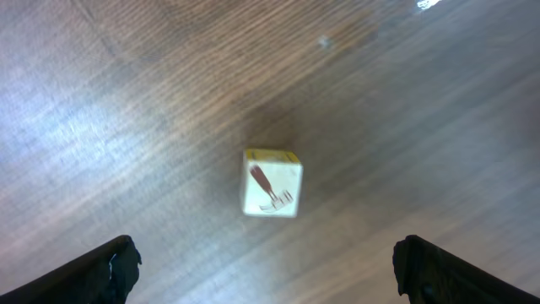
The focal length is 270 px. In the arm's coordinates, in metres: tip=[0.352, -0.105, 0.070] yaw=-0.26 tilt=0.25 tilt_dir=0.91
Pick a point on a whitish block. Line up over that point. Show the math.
Whitish block: pixel (272, 167)
Where the gripper would land: (258, 194)
Error right in the image ~ 0.008 m
Error up in the image ~ 0.014 m
Image right, in the arm's axes = (cos(yaw), sin(yaw)) = (cos(-0.26), sin(-0.26)) = (0.966, -0.257)
Image up, in the arm's axes = (-sin(yaw), cos(yaw)) = (0.257, 0.966)
Move = error right * image right + error up * image up = 0.008 * (0.966, -0.257) + 0.014 * (0.257, 0.966) = (0.011, 0.011) m
Goal = tip + move = (0.352, -0.105) + (0.011, 0.011) = (0.363, -0.094) m
Length of the move = sqrt(0.011**2 + 0.011**2) = 0.016 m
Lined up before the move (within 0.02 m)? 0.016 < 0.02, so yes
